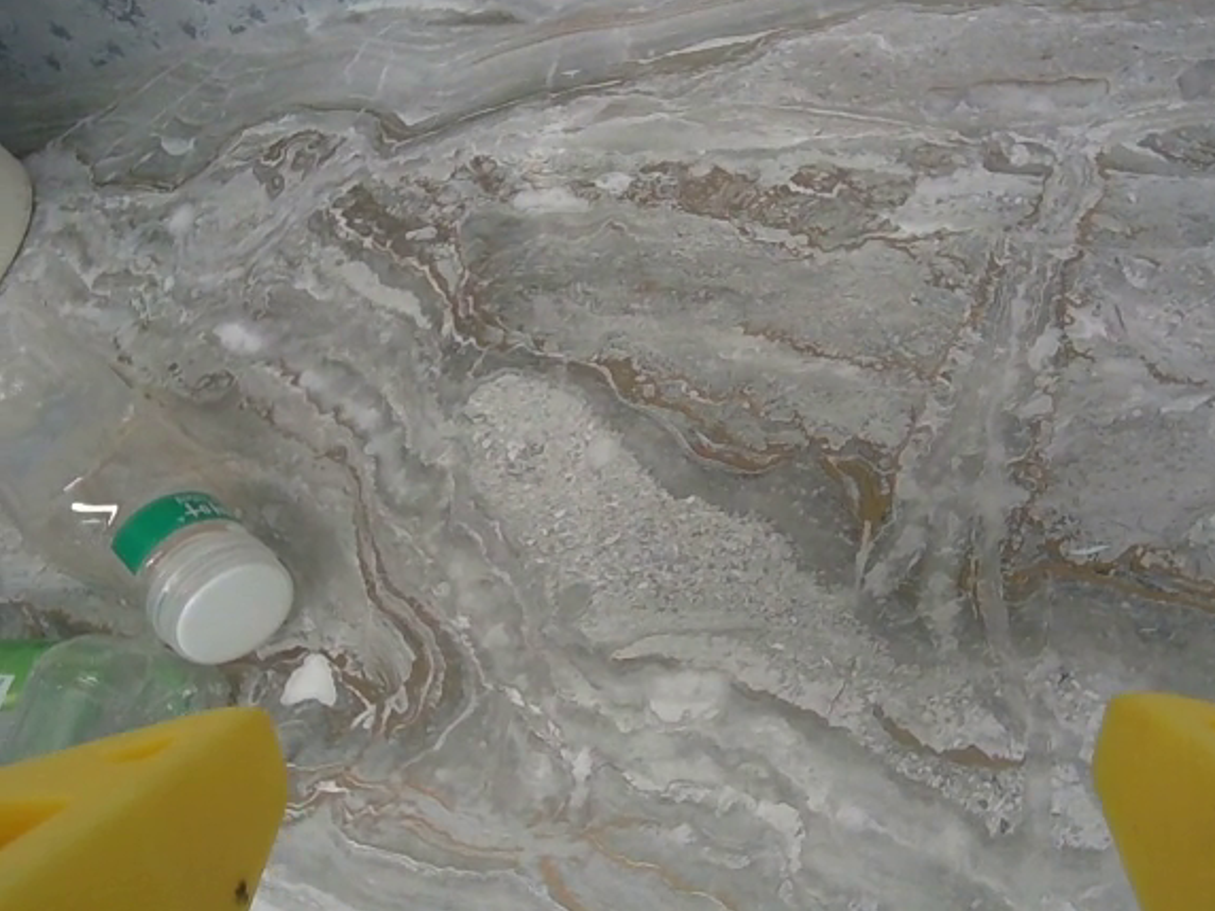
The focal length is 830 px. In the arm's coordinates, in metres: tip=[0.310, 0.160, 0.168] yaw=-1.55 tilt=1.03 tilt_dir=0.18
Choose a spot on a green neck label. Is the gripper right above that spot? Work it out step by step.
Green neck label: at (170, 512)
Going straight down, the gripper lands at: (846, 861)
Error right in the picture ~ -0.205 m
Error up in the picture ~ 0.106 m
Picture right, in the arm's axes = (cos(yaw), sin(yaw)) = (cos(-1.55), sin(-1.55)) = (0.021, -1.000)
Picture up, in the arm's axes = (-sin(yaw), cos(yaw)) = (1.000, 0.021)
Move = error right * picture right + error up * picture up = -0.205 * (0.021, -1.000) + 0.106 * (1.000, 0.021) = (0.102, 0.207) m
New position = tip + move = (0.310, 0.160) + (0.102, 0.207) = (0.412, 0.367) m
Distance to move = sqrt(0.102**2 + 0.207**2) = 0.231 m
Lined up (within 0.02 m)? 0.231 >= 0.02, so no
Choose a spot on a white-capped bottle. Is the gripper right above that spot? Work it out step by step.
White-capped bottle: at (105, 480)
Going straight down, the gripper lands at: (846, 861)
Error right in the picture ~ -0.295 m
Error up in the picture ~ 0.154 m
Picture right, in the arm's axes = (cos(yaw), sin(yaw)) = (cos(-1.55), sin(-1.55)) = (0.021, -1.000)
Picture up, in the arm's axes = (-sin(yaw), cos(yaw)) = (1.000, 0.021)
Move = error right * picture right + error up * picture up = -0.295 * (0.021, -1.000) + 0.154 * (1.000, 0.021) = (0.148, 0.298) m
New position = tip + move = (0.310, 0.160) + (0.148, 0.298) = (0.458, 0.458) m
Distance to move = sqrt(0.148**2 + 0.298**2) = 0.333 m
Lined up (within 0.02 m)? 0.333 >= 0.02, so no
